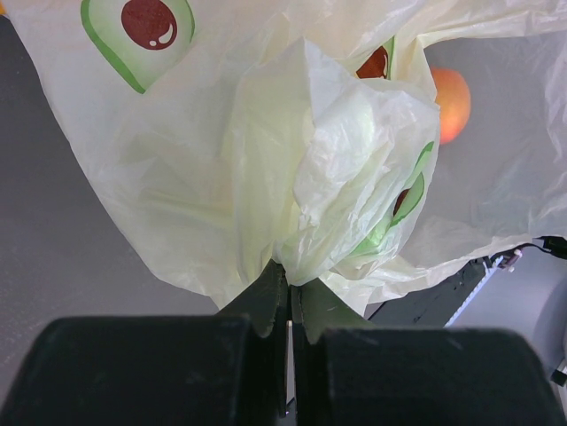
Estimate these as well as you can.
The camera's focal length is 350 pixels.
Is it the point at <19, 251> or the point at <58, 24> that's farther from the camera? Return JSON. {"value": "point at <19, 251>"}
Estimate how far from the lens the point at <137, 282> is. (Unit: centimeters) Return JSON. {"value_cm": 26.6}
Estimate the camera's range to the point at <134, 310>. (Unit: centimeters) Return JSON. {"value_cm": 26.9}
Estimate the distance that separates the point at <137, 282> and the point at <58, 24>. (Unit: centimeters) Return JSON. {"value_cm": 17.6}
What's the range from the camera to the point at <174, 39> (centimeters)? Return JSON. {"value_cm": 21.4}
